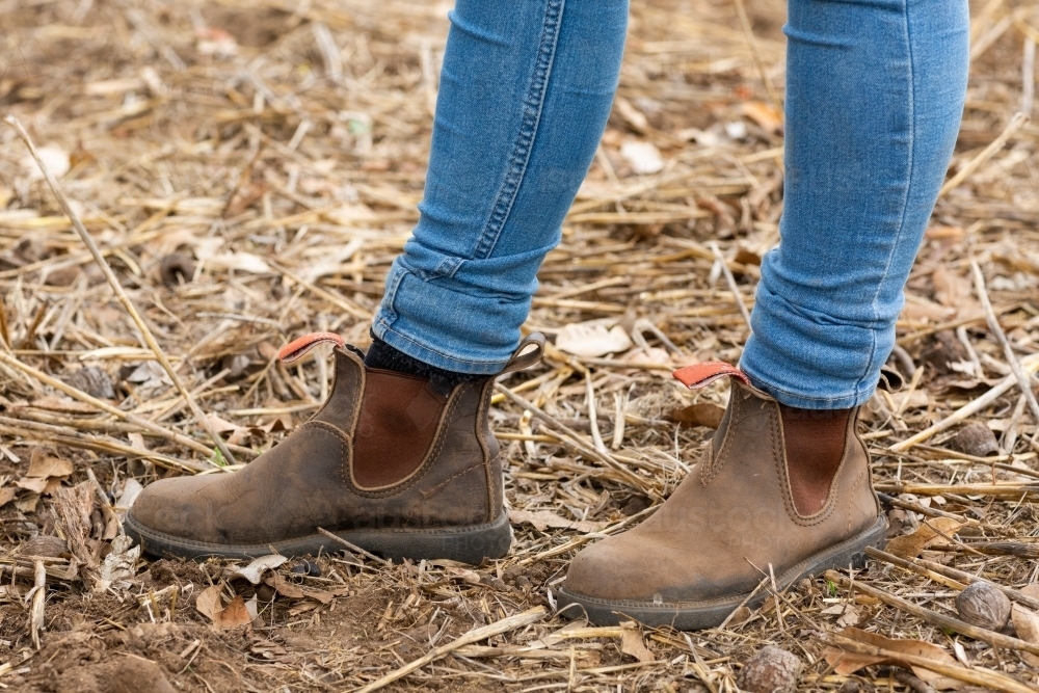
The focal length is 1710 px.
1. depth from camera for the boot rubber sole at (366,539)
About 128.3 cm
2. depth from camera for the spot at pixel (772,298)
About 117.4 cm
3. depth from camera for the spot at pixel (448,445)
About 126.8 cm
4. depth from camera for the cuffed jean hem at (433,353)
About 120.5 cm
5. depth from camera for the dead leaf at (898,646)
About 113.2 cm
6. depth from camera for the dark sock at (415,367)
About 123.6 cm
